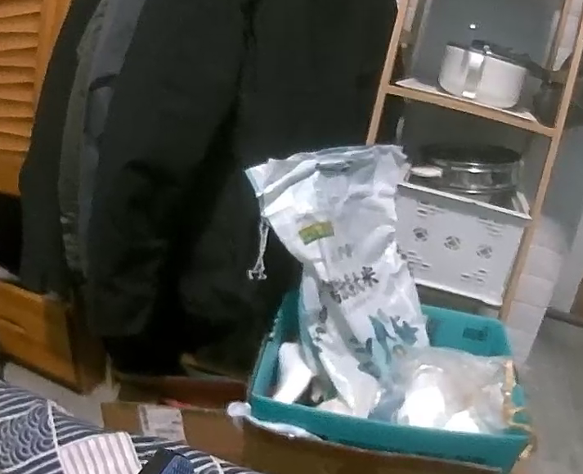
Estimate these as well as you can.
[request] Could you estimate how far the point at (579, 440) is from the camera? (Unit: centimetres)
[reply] 102.7 cm
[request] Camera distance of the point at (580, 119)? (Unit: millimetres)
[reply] 784 mm
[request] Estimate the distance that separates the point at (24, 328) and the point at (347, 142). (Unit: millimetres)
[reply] 773 mm
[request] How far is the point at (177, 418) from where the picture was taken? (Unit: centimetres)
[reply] 80.0 cm
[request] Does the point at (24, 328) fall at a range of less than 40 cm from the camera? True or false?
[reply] false
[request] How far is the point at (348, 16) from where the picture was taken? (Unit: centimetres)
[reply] 80.8 cm
